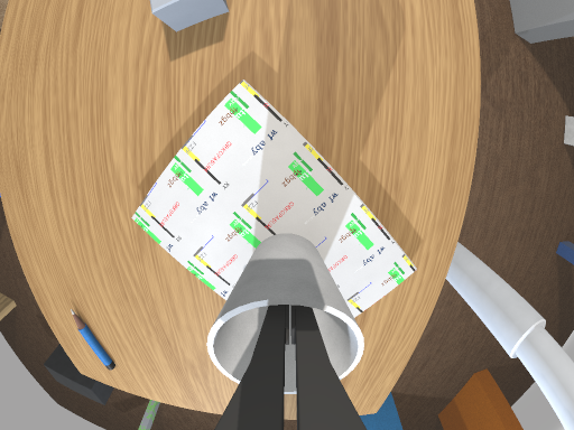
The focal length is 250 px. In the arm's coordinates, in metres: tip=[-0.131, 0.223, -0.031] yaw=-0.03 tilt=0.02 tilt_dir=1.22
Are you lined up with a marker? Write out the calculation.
Marker: at (93, 343)
Spot straight below the gripper: (289, 241)
Gap right in the image: about -0.268 m
Gap up in the image: about -0.169 m
Image right, in the arm's axes = (cos(yaw), sin(yaw)) = (cos(-0.03), sin(-0.03)) = (1.000, -0.030)
Image up, in the arm's axes = (-sin(yaw), cos(yaw)) = (0.030, 1.000)
Move = gap right * image right + gap up * image up = -0.268 * (1.000, -0.030) + (-0.169) * (0.030, 1.000) = (-0.273, -0.161) m
Goal = tip + move = (-0.131, 0.223) + (-0.273, -0.161) = (-0.404, 0.062) m
Length of the move = sqrt((-0.273)^2 + (-0.161)^2) = 0.317 m
Lined up (within 0.02 m)? 0.317 >= 0.02, so no
